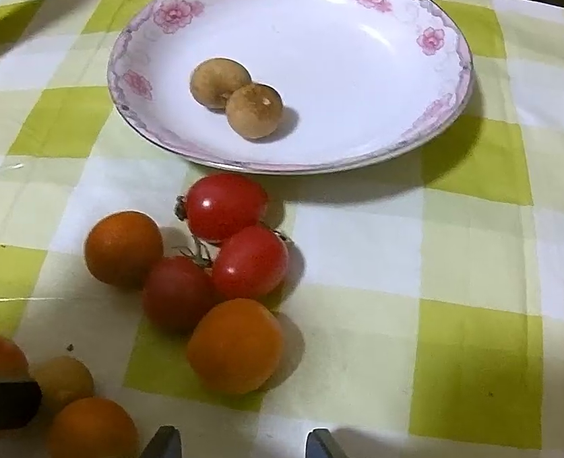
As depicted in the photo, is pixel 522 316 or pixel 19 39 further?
pixel 19 39

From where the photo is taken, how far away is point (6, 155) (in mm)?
253

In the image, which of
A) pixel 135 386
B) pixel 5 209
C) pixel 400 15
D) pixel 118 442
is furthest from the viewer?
pixel 400 15

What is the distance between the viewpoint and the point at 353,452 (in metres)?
0.167

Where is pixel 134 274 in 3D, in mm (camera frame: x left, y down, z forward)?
(58, 17, 193)

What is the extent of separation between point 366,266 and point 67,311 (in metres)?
0.129

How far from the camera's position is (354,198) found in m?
0.226

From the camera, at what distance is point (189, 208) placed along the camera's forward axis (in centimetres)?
20.4

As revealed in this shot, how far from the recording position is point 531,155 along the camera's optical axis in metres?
0.238

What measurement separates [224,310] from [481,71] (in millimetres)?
212

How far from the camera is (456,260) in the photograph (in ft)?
0.681

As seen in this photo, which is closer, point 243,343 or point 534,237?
point 243,343

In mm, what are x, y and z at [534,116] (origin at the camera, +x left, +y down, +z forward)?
(-140, -68, 253)

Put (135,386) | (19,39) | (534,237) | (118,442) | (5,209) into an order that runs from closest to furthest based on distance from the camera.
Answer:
(118,442) → (135,386) → (534,237) → (5,209) → (19,39)

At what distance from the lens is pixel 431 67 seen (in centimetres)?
25.0

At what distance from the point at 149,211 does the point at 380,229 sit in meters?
0.104

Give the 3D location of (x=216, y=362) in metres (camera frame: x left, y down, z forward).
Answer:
(0.022, 0.045, 0.166)

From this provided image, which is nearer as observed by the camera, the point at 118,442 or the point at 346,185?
the point at 118,442

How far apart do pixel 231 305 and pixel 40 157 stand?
0.502 ft

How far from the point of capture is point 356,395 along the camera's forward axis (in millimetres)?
179

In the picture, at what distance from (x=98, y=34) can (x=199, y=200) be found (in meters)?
0.187

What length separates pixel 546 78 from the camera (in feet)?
0.879

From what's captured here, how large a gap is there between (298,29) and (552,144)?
158 millimetres
